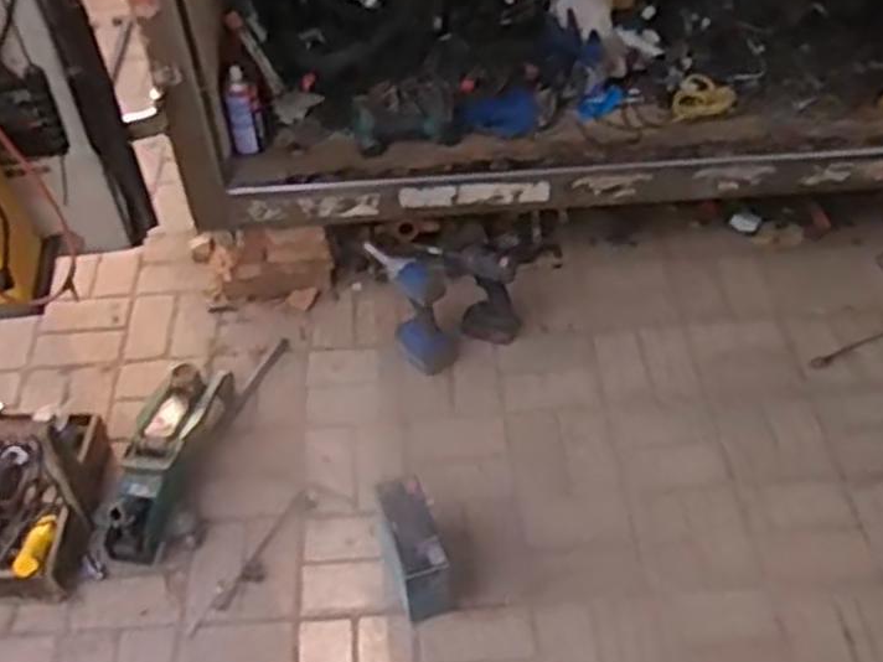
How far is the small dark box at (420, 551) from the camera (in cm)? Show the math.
Edges: (391, 480), (438, 616)
Physical size: about 23.6 cm
Size in the image = sqrt((438 - 391)^2 + (616 - 480)^2) = 144 px
Focal length: about 940 px
Depth = focal length * physical size / size in the image = 940 * 23.6 / 144 = 154.1 cm
